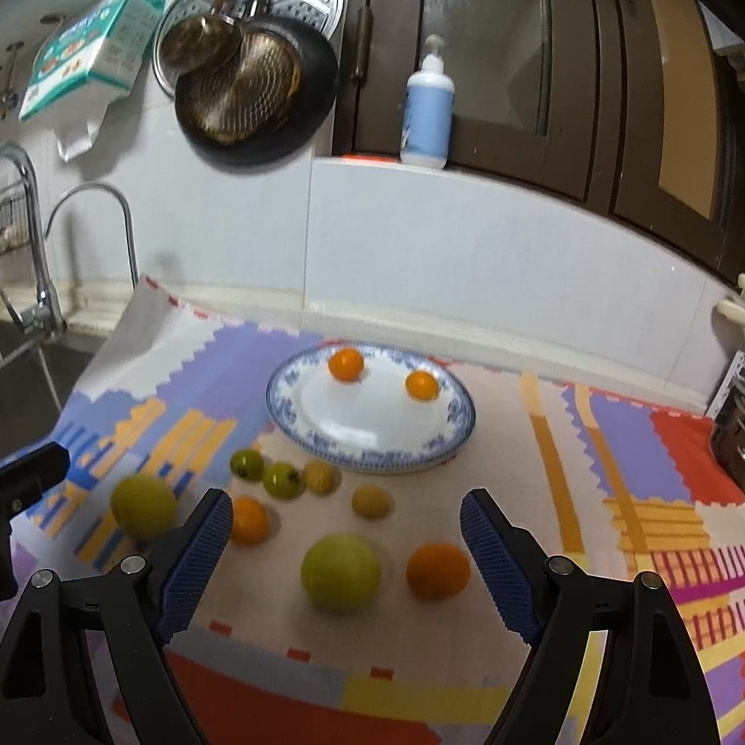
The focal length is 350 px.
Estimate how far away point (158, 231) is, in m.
0.45
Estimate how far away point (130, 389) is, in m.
0.36
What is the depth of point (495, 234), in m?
0.36
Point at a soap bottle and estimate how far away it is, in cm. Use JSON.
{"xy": [438, 107], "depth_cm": 29.8}
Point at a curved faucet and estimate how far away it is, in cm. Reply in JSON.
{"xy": [88, 184], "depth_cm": 29.0}
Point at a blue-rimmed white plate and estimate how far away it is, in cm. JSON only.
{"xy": [368, 425], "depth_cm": 34.2}
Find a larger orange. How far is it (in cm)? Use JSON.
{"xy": [438, 567], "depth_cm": 18.6}
